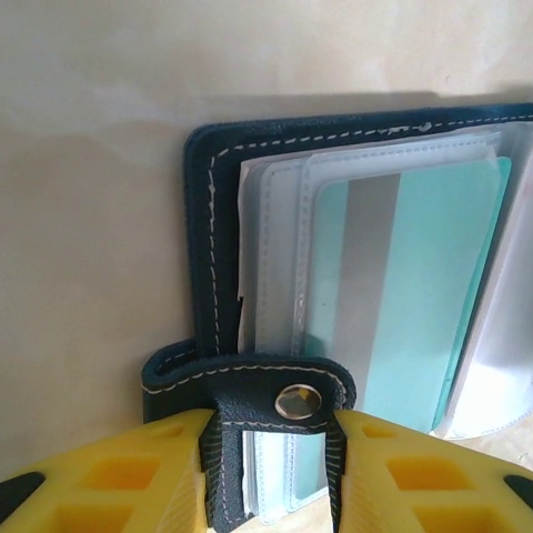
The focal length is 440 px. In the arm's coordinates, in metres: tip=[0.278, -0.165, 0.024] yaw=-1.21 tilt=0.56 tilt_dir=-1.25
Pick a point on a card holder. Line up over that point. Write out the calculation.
Card holder: pixel (199, 222)
Spot straight below the gripper: (272, 429)
Offset right in the picture ≈ -0.010 m
Offset up in the picture ≈ 0.047 m
Picture right, in the arm's axes = (cos(yaw), sin(yaw)) = (cos(-1.21), sin(-1.21)) = (0.353, -0.936)
Picture up, in the arm's axes = (-sin(yaw), cos(yaw)) = (0.936, 0.353)
Move = offset right × picture right + offset up × picture up = -0.010 × (0.353, -0.936) + 0.047 × (0.936, 0.353) = (0.040, 0.026) m
Goal = tip + move = (0.278, -0.165) + (0.040, 0.026) = (0.318, -0.139) m
Distance to move = √(0.040² + 0.026²) = 0.048 m
Lined up already (within 0.02 m)? 0.048 ≥ 0.02, so no
